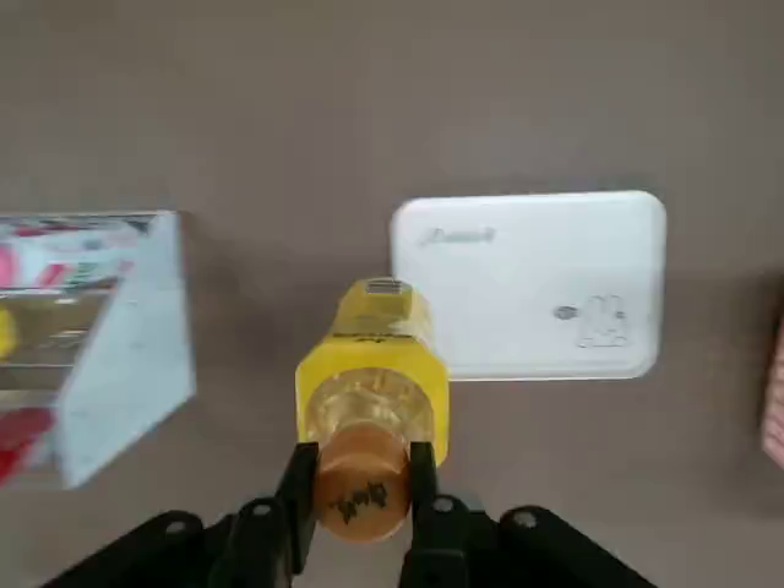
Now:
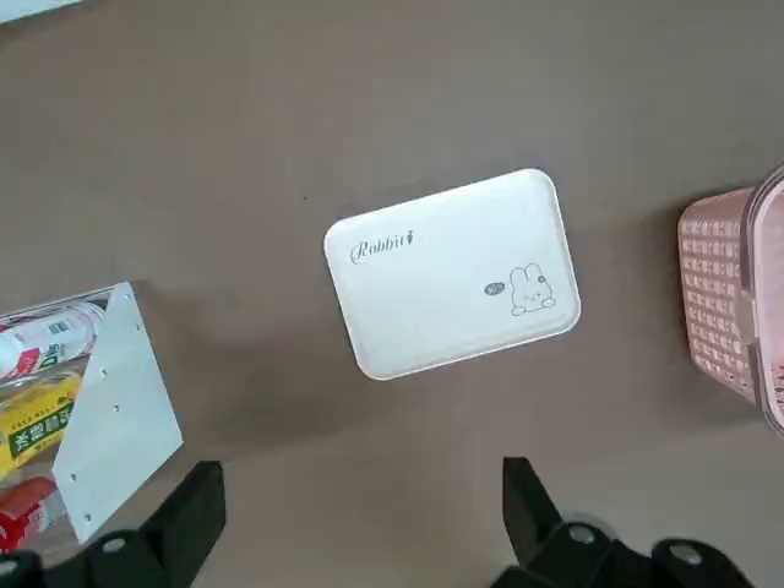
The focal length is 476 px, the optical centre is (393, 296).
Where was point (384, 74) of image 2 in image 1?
[508, 46]
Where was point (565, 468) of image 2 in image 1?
[588, 519]
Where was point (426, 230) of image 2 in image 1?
[510, 232]
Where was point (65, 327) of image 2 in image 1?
[101, 246]
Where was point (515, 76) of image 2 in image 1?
[655, 83]
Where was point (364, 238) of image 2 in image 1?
[439, 224]
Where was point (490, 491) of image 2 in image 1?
hidden
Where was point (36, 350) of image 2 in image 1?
[65, 265]
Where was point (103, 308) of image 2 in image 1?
[143, 233]
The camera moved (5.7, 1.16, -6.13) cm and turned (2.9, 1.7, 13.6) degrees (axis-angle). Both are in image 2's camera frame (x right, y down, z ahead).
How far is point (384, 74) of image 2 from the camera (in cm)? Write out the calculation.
Match in image 1: (508, 46)
Lens distortion: small
Without the rotation = (508, 46) rotated by (-2.9, -1.7, -13.6) degrees = (433, 59)
Shift in x = 433 - 384 = 49 px
Pixels from centre = 433 - 393 = 40 px
Depth = (focal length · move right - pixels from centre · move ahead) / shift = (476 · 5.7 - 40 · (-6.13)) / 49 = (2713.2 - (-245.2)) / 49 = 2958.4 / 49 = 60.4 cm
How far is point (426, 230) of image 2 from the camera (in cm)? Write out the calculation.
Match in image 1: (510, 232)
Lens distortion: small
Without the rotation = (510, 232) rotated by (-2.9, -1.7, -13.6) degrees = (479, 233)
Shift in x = 479 - 426 = 53 px
Pixels from centre = 479 - 393 = 86 px
Depth = (focal length · move right - pixels from centre · move ahead) / shift = (476 · 5.7 - 86 · (-6.13)) / 53 = (2713.2 - (-527.18)) / 53 = 3240.38 / 53 = 61.1 cm
